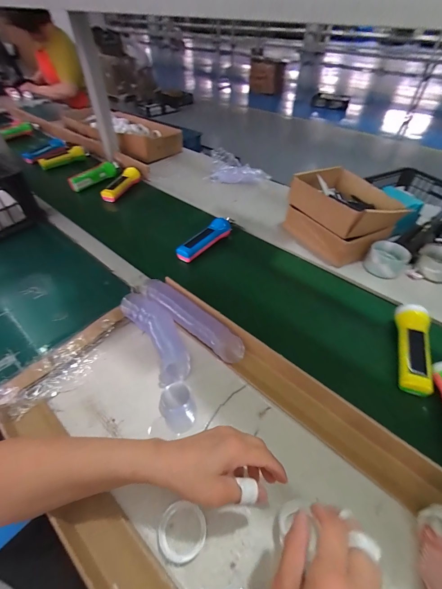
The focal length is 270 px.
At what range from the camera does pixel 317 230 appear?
694mm

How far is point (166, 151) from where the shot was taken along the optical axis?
1160 millimetres

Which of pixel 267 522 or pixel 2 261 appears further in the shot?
pixel 2 261

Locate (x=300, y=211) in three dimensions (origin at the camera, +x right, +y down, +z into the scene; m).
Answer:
(0.210, -0.220, 0.721)

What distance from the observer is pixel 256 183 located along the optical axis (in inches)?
39.41

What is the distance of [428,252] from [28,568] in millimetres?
923

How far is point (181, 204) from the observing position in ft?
3.002

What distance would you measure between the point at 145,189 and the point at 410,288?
2.739 ft

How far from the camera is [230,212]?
0.929m

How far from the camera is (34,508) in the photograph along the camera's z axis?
275 mm

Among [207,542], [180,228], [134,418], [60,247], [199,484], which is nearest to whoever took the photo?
[199,484]

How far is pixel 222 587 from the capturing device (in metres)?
0.292

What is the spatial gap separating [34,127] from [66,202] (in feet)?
2.331

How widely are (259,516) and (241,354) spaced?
0.713 feet

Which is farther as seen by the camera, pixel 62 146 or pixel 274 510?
pixel 62 146

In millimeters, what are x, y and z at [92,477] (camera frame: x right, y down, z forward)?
(-128, 181, 270)

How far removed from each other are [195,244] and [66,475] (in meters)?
0.503

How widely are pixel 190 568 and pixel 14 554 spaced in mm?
249

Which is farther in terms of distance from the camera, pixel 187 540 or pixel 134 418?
pixel 134 418

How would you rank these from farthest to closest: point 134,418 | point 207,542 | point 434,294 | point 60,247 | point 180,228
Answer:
point 180,228, point 60,247, point 434,294, point 134,418, point 207,542

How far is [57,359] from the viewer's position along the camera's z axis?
0.465m

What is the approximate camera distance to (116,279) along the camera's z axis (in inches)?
24.46

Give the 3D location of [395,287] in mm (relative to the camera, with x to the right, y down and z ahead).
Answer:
(399, -15, 623)
